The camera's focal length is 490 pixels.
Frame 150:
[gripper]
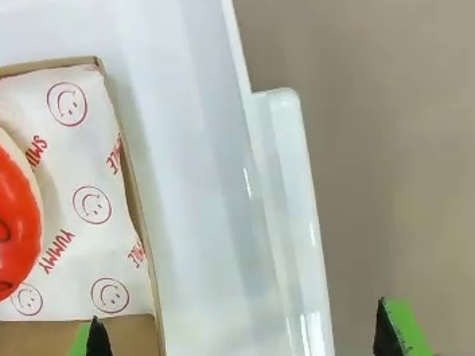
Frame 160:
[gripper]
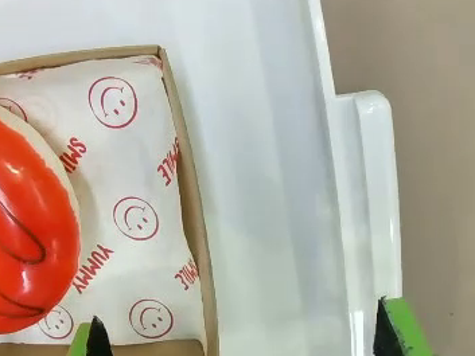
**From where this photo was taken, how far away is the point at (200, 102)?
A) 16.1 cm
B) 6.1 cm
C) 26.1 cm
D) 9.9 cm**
A) 16.1 cm

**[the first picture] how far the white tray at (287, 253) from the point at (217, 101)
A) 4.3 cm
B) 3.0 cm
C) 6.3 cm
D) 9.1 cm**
C) 6.3 cm

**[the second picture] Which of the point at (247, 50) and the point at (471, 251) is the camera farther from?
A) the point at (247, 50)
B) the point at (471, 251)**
B) the point at (471, 251)

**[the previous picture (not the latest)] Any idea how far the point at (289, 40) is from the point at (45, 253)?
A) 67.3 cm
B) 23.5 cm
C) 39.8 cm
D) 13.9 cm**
D) 13.9 cm

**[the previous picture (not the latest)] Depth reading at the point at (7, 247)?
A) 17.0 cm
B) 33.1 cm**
A) 17.0 cm

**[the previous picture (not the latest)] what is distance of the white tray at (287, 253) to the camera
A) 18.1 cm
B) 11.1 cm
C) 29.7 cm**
A) 18.1 cm

